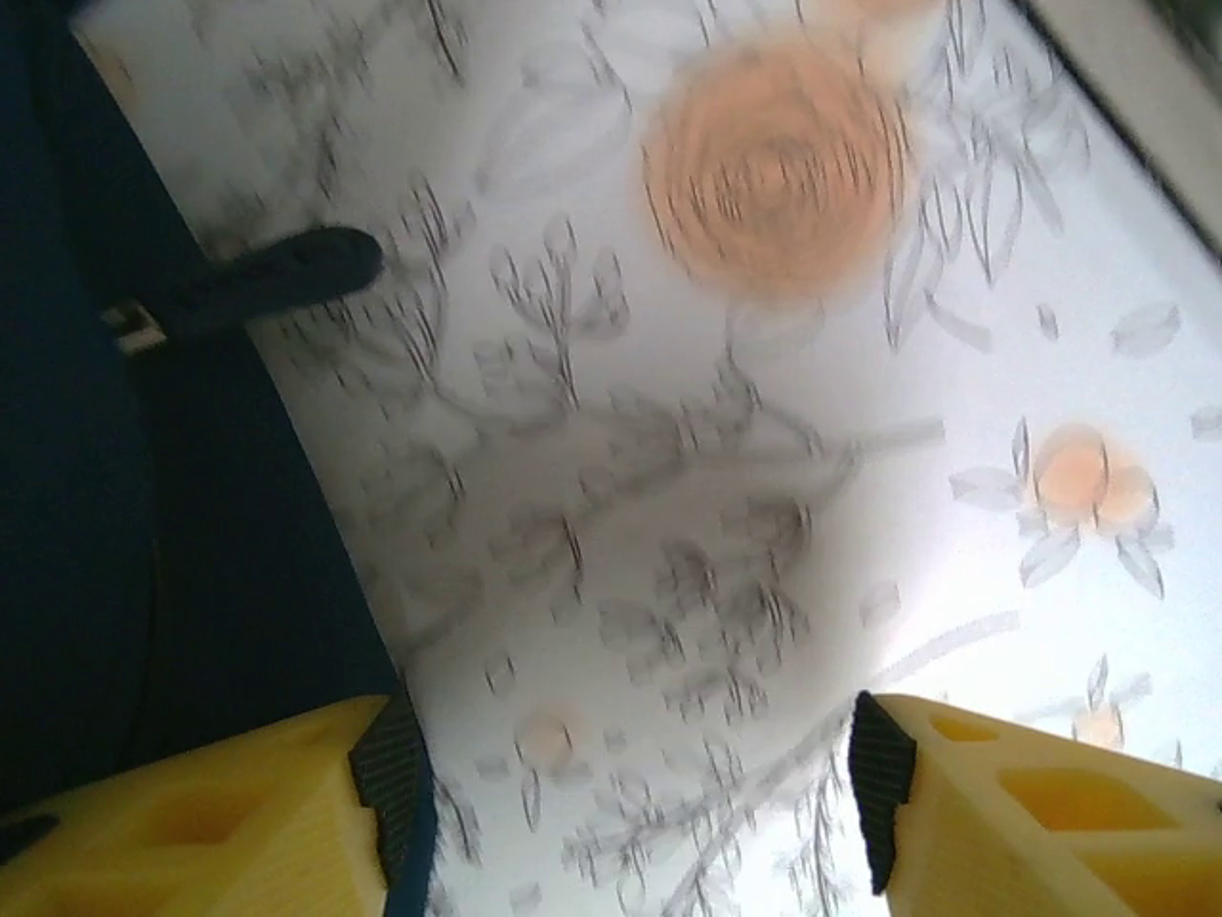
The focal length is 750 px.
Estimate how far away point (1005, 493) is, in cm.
11.5
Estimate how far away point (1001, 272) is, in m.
0.111
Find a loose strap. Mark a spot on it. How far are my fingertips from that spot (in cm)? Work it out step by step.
Where the fingertips would meet: pixel (631, 732), depth ≈ 9.4 cm
Loose strap: pixel (268, 277), depth ≈ 10.0 cm
Forward = object depth − fingertip depth = 10.0 − 9.4 = 0.6 cm
Right of the fingertips ≈ -4.9 cm
Down from the fingertips ≈ -5.9 cm
Total distance = √(forward² + right² + down²) = √(0.6² + (-4.9)² + (-5.9)²) = 7.7 cm
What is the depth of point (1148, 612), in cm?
11.6
